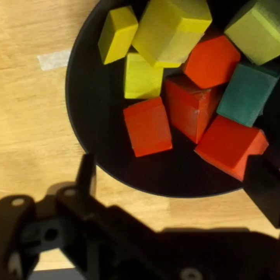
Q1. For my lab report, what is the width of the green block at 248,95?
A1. 2.8 cm

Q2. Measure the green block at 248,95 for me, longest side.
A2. 4.2 cm

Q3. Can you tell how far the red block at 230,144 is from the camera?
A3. 21.3 cm

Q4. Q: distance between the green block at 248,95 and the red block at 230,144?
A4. 3.8 cm

